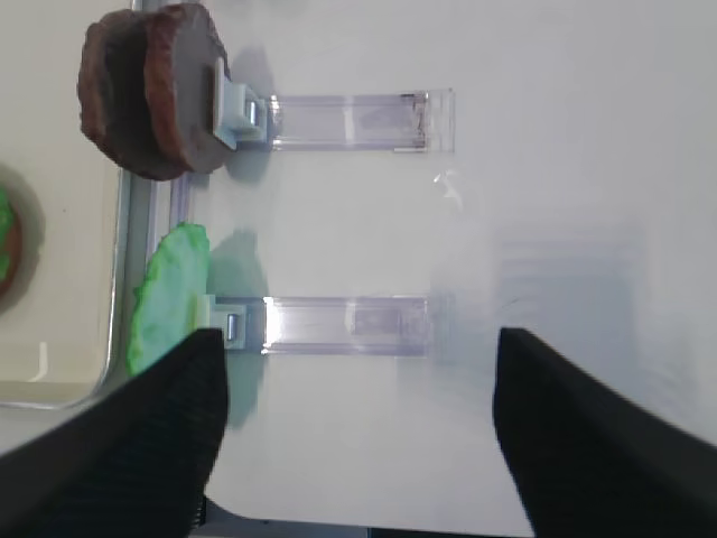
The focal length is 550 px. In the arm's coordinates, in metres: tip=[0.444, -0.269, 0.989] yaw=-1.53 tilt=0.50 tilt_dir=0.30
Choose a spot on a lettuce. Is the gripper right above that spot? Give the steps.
Lettuce: at (168, 298)
Spot straight below the gripper: (405, 327)
Error right in the image ≈ -0.108 m
Error up in the image ≈ 0.015 m
Image right, in the arm's axes = (cos(yaw), sin(yaw)) = (cos(-1.53), sin(-1.53)) = (0.041, -0.999)
Image up, in the arm's axes = (-sin(yaw), cos(yaw)) = (0.999, 0.041)
Move = error right × image right + error up × image up = -0.108 × (0.041, -0.999) + 0.015 × (0.999, 0.041) = (0.011, 0.109) m
Goal = tip + move = (0.444, -0.269) + (0.011, 0.109) = (0.455, -0.160) m
Distance to move = √(0.011² + 0.109²) = 0.110 m
Lined up (within 0.02 m)? 0.110 ≥ 0.02, so no
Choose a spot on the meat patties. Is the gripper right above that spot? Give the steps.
Meat patties: at (150, 90)
Spot straight below the gripper: (405, 327)
Error right in the image ≈ -0.115 m
Error up in the image ≈ 0.114 m
Image right, in the arm's axes = (cos(yaw), sin(yaw)) = (cos(-1.53), sin(-1.53)) = (0.041, -0.999)
Image up, in the arm's axes = (-sin(yaw), cos(yaw)) = (0.999, 0.041)
Move = error right × image right + error up × image up = -0.115 × (0.041, -0.999) + 0.114 × (0.999, 0.041) = (0.109, 0.120) m
Goal = tip + move = (0.444, -0.269) + (0.109, 0.120) = (0.553, -0.149) m
Distance to move = √(0.109² + 0.120²) = 0.162 m
Lined up (within 0.02 m)? 0.162 ≥ 0.02, so no
